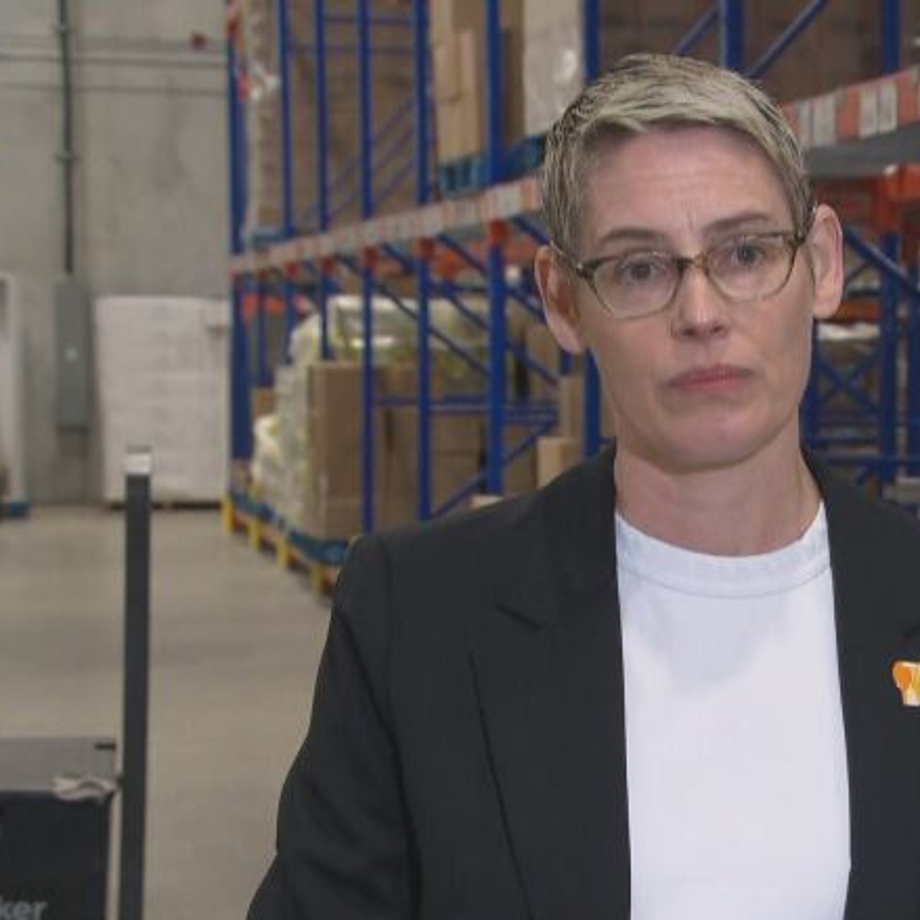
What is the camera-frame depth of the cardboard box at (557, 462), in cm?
971.9
